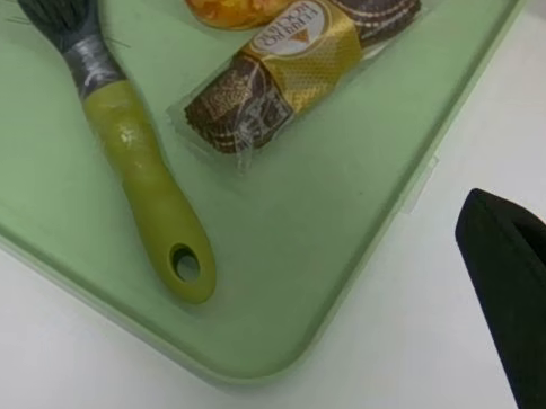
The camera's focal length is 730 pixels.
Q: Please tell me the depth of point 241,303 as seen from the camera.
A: Around 33.9 cm.
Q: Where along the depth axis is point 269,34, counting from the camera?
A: About 34.4 cm from the camera.
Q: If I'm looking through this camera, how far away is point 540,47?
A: Around 37.4 cm.
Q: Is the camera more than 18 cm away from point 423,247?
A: yes
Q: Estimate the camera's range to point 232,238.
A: Looks like 34.9 cm.
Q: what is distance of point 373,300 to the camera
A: Point 373,300 sits about 33.9 cm away.
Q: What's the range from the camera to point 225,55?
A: Roughly 37.8 cm.
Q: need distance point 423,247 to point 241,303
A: Somewhere around 8.4 cm.
